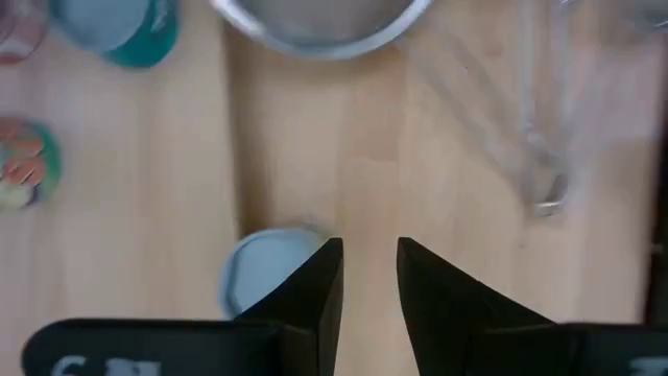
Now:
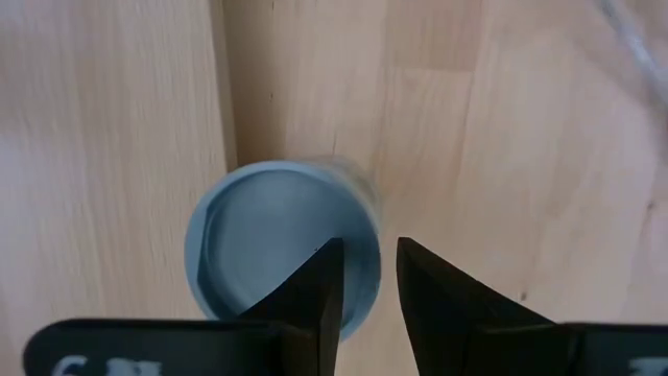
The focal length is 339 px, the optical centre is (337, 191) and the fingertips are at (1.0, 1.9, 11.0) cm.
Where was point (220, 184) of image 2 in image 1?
[237, 248]
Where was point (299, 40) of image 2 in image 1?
[283, 141]
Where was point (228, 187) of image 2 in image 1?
[241, 250]
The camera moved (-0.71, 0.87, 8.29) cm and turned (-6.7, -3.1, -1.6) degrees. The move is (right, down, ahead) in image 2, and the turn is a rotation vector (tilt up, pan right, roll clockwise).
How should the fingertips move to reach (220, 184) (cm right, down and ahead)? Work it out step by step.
Match in image 1: (237, 248)
Lens distortion: small
With the camera's turn undone = (237, 248) rotated by (6.7, 3.1, 1.6) degrees = (257, 205)
Parallax in x = 257 − 220 = 37 px
Pixels from centre = 257 − 337 = -80 px
Depth = (focal length × move right − pixels from centre × move ahead) / parallax = (339 × (-0.71) − (-80) × 8.29) / 37 = (-240.69 − (-663.2)) / 37 = 422.51 / 37 = 11.4 cm
Right of the camera = (x − centre x) × depth / focal length = (220 − 337) × 11.4 / 339 = -3.9 cm
Down from the camera = (y − centre y) × depth / focal length = (184 − 191) × 11.4 / 339 = -0.2 cm
Offset = (right, down, depth) − fingertips = (-3.9, -0.2, 11.4) − (1.0, 1.9, 11.0) = (-4.9, -2.1, 0.4) cm
Would the fingertips close on that exact spot? no
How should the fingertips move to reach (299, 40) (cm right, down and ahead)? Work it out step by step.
Match in image 1: (283, 141)
Lens distortion: small
With the camera's turn undone = (283, 141) rotated by (6.7, 3.1, 1.6) degrees = (303, 99)
Parallax in y = 99 − 40 = 59 px
Pixels from centre = 99 − 191 = -92 px
Depth = (focal length × move down − pixels from centre × move ahead) / parallax = (339 × 0.87 − (-92) × 8.29) / 59 = (294.93 − (-762.68)) / 59 = 1057.61 / 59 = 17.9 cm
Right of the camera = (x − centre x) × depth / focal length = (299 − 337) × 17.9 / 339 = -2.0 cm
Down from the camera = (y − centre y) × depth / focal length = (40 − 191) × 17.9 / 339 = -8.0 cm
Offset = (right, down, depth) − fingertips = (-2.0, -8.0, 17.9) − (1.0, 1.9, 11.0) = (-3.0, -9.9, 6.9) cm
Would the fingertips close on that exact spot? no
